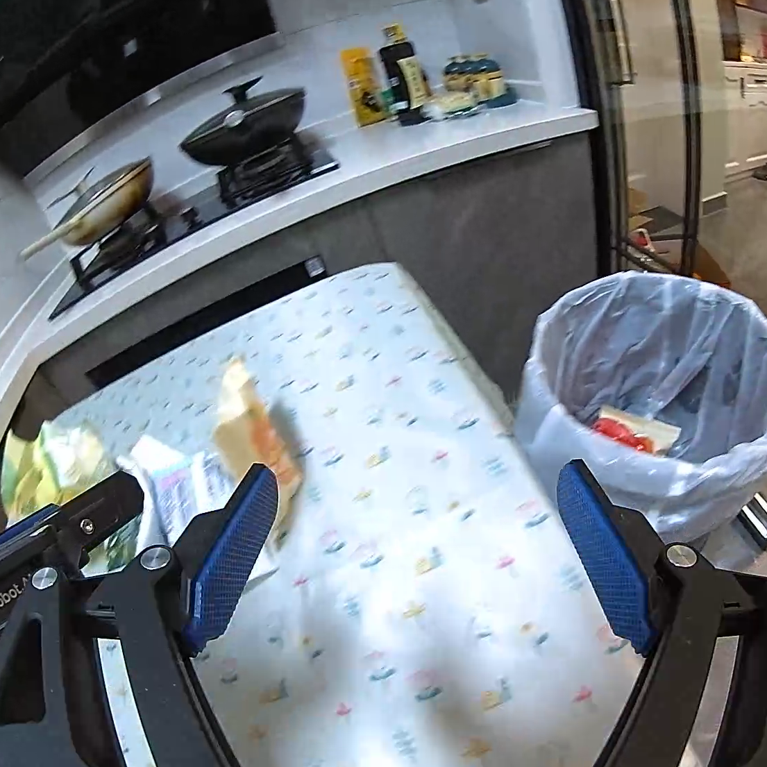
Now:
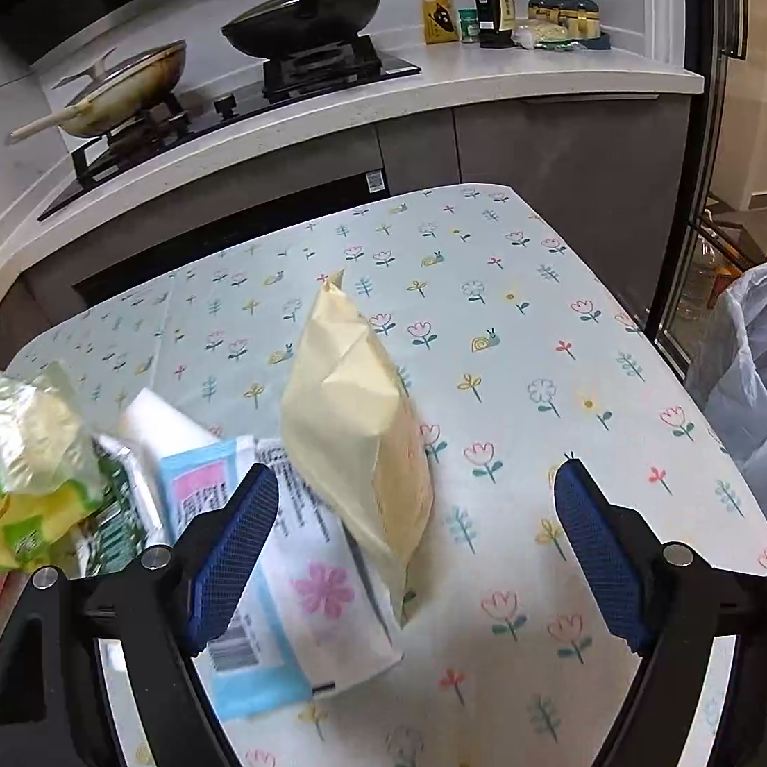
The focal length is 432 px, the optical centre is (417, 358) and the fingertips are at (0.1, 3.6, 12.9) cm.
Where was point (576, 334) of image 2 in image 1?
[407, 371]
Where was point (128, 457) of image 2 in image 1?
[137, 473]
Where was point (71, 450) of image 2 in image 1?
[101, 463]
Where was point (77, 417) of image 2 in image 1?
[103, 446]
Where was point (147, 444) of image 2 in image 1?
[147, 472]
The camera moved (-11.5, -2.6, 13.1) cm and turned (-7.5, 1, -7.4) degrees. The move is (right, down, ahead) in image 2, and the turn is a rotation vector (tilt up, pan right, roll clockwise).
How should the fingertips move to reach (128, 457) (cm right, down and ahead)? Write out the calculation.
Match in image 1: (137, 473)
Lens distortion: large, but it has little effect on this depth
With the camera's turn undone = (137, 473) rotated by (7.5, -1, 7.4) degrees = (123, 379)
Parallax in y = 379 - 457 = -78 px
Pixels from centre = 379 - 358 = 21 px
Depth = (focal length × move down - pixels from centre × move ahead) / parallax = (432 × (-2.6) - 21 × 13.1) / (-78) = (-1123.2 - 275.1) / (-78) = -1398.3 / (-78) = 17.9 cm
Right of the camera ≈ -14.7 cm
Down from the camera ≈ 5.0 cm
Offset = (right, down, depth) - fingertips = (-14.7, 5.0, 17.9) - (0.1, 3.6, 12.9) = (-14.8, 1.4, 5.0) cm
Would the fingertips close on that exact spot? no
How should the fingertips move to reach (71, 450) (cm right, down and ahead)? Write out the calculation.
Match in image 1: (101, 463)
Lens distortion: large, but it has little effect on this depth
With the camera's turn undone = (101, 463) rotated by (7.5, -1, 7.4) degrees = (87, 364)
Parallax in y = 364 - 450 = -86 px
Pixels from centre = 364 - 358 = 6 px
Depth = (focal length × move down - pixels from centre × move ahead) / parallax = (432 × (-2.6) - 6 × 13.1) / (-86) = (-1123.2 - 78.6) / (-86) = -1201.8 / (-86) = 14.0 cm
Right of the camera ≈ -15.1 cm
Down from the camera ≈ 4.0 cm
Offset = (right, down, depth) - fingertips = (-15.1, 4.0, 14.0) - (0.1, 3.6, 12.9) = (-15.2, 0.4, 1.1) cm
Would the fingertips close on that exact spot? no
